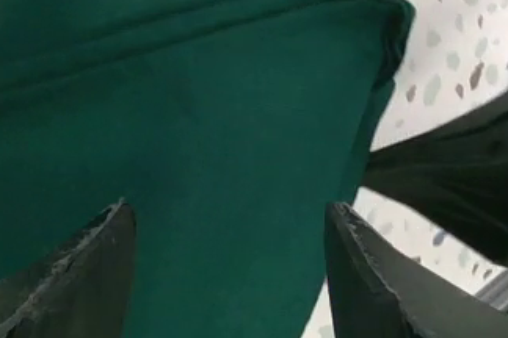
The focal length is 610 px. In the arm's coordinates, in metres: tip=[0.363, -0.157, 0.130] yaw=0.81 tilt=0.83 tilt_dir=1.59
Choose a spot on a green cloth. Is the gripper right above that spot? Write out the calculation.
Green cloth: pixel (165, 60)
Where the gripper would land: (98, 127)
Error right in the image ≈ 0.025 m
Error up in the image ≈ 0.020 m
Image right, in the arm's axes = (cos(yaw), sin(yaw)) = (cos(0.81), sin(0.81)) = (0.689, 0.724)
Image up, in the arm's axes = (-sin(yaw), cos(yaw)) = (-0.724, 0.689)
Move = error right * image right + error up * image up = 0.025 * (0.689, 0.724) + 0.020 * (-0.724, 0.689) = (0.003, 0.032) m
Target = tip + move = (0.363, -0.157) + (0.003, 0.032) = (0.366, -0.125) m
Distance to move = sqrt(0.003^2 + 0.032^2) = 0.032 m
Lined up (within 0.02 m)? 0.032 >= 0.02, so no
